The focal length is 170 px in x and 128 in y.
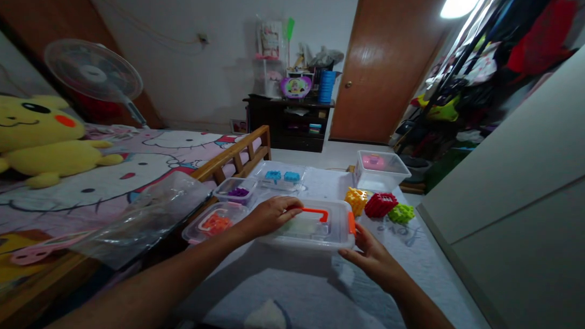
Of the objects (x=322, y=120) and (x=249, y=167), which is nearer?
(x=249, y=167)

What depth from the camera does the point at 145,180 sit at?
756 millimetres

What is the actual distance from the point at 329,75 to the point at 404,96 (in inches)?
39.76

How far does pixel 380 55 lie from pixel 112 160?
2464mm

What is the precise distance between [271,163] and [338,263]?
21.32 inches

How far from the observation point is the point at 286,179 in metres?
0.60

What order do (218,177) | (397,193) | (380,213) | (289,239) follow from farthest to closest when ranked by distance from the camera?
(218,177) → (397,193) → (380,213) → (289,239)

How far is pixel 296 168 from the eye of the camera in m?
0.74

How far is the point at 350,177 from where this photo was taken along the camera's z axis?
68.8cm

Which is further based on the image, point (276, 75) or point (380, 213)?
point (276, 75)

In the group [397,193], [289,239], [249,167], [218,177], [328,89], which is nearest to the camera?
[289,239]

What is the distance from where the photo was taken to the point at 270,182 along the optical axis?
59.0 centimetres

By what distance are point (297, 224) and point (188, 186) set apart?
35.2cm

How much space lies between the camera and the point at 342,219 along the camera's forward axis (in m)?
0.34

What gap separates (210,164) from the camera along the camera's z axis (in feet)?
2.06

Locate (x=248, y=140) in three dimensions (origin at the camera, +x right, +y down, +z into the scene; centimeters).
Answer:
(-21.6, -15.8, 85.3)

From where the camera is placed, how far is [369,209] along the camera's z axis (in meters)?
0.49

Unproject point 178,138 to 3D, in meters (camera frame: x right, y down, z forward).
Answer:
(-0.770, -0.234, 1.195)

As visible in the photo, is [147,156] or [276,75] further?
[276,75]

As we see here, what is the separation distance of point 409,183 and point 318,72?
172.3cm

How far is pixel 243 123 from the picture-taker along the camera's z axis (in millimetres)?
2578

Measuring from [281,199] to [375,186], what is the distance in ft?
1.47

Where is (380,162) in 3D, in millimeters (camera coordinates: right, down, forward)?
(714, -24, 1313)
